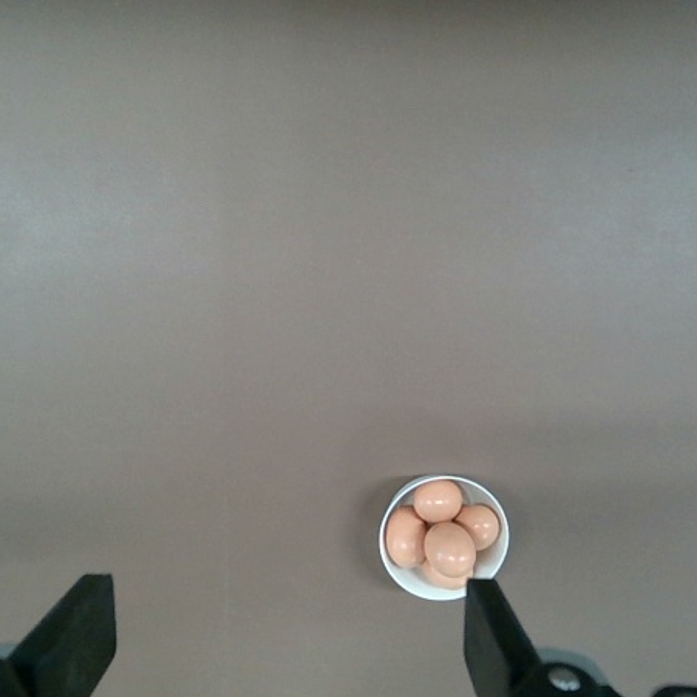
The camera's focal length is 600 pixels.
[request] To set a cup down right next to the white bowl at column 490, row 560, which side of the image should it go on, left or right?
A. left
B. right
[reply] B
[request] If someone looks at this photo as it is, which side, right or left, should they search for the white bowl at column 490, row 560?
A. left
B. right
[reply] B
